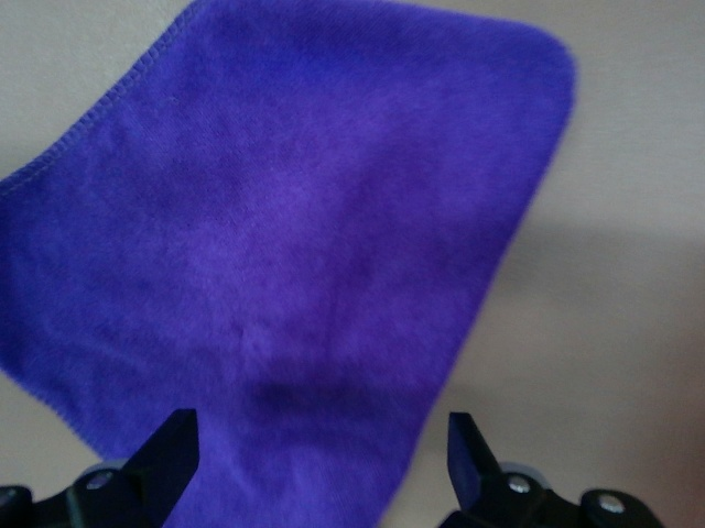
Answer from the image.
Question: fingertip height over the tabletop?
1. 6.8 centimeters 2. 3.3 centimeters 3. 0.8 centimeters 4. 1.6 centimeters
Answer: 2

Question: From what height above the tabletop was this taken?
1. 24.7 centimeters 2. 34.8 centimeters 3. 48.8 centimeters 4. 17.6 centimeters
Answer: 4

